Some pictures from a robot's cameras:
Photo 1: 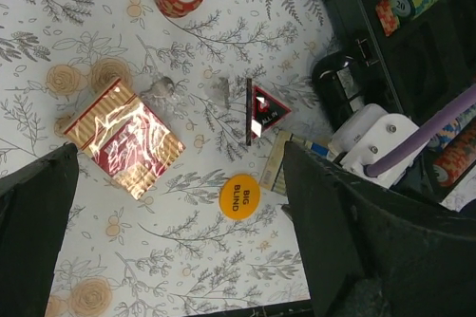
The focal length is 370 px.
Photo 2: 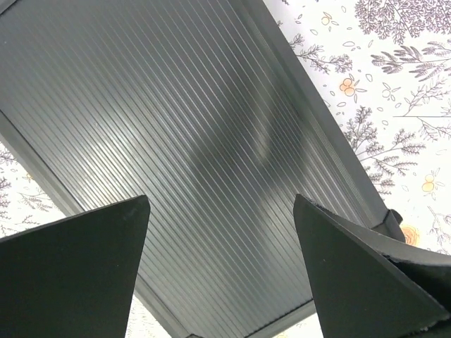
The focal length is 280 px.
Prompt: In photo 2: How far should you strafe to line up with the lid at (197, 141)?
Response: left 16 millimetres

